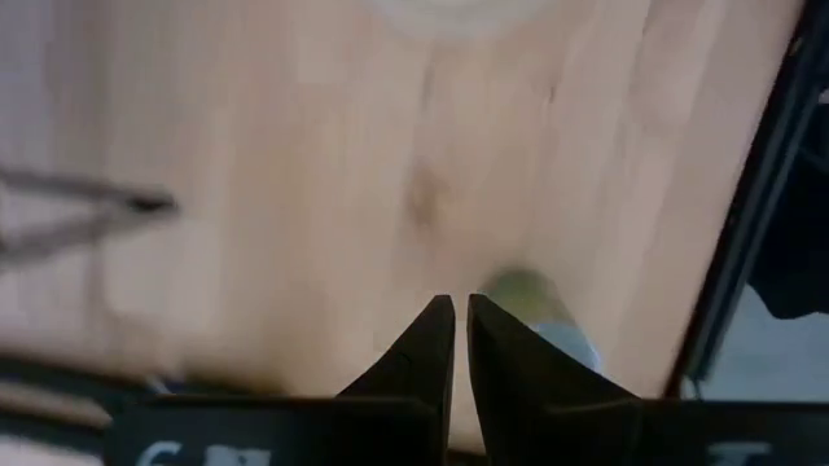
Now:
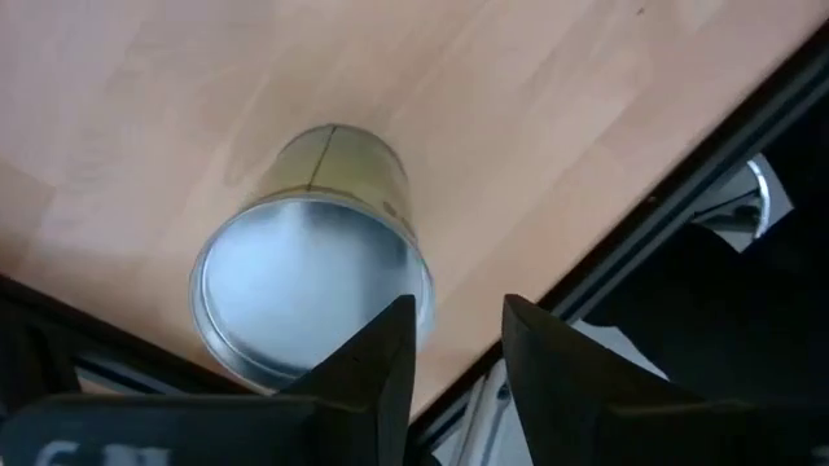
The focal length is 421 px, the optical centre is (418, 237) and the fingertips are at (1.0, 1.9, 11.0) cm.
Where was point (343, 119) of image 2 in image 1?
[506, 263]
